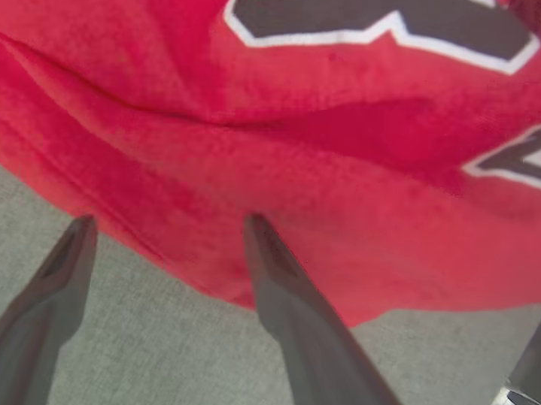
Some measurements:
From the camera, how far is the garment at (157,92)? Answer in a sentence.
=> Along the camera's viewing axis, the garment at (157,92) is 4.0 inches out.
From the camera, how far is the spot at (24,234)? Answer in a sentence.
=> Along the camera's viewing axis, the spot at (24,234) is 4.6 inches out.
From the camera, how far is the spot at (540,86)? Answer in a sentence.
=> Along the camera's viewing axis, the spot at (540,86) is 3.9 inches out.
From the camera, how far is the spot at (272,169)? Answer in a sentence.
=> Along the camera's viewing axis, the spot at (272,169) is 4.1 inches out.
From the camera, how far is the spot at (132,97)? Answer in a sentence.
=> Along the camera's viewing axis, the spot at (132,97) is 4.0 inches out.
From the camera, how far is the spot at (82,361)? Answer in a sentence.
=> Along the camera's viewing axis, the spot at (82,361) is 5.0 inches out.
